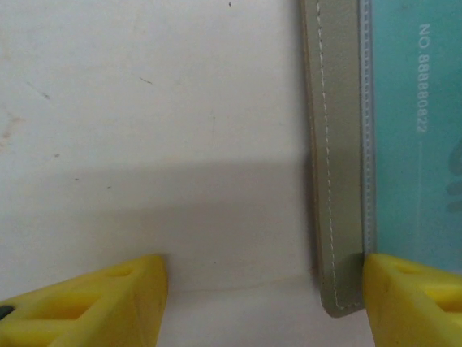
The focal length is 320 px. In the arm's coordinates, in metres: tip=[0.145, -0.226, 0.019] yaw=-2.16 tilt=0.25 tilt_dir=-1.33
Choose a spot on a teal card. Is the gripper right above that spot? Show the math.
Teal card: pixel (437, 119)
Going straight down, the gripper lands at: (260, 258)
Gap right in the picture: about 0.048 m
Gap up in the picture: about 0.044 m
Picture right, in the arm's axes = (cos(yaw), sin(yaw)) = (cos(-2.16), sin(-2.16)) = (-0.556, -0.831)
Picture up, in the arm's axes = (-sin(yaw), cos(yaw)) = (0.831, -0.556)
Move = gap right * picture right + gap up * picture up = 0.048 * (-0.556, -0.831) + 0.044 * (0.831, -0.556) = (0.010, -0.064) m
Target = tip + move = (0.145, -0.226) + (0.010, -0.064) = (0.155, -0.290) m
Length of the move = sqrt(0.010^2 + (-0.064)^2) = 0.065 m
Lined up (within 0.02 m)? 0.065 >= 0.02, so no
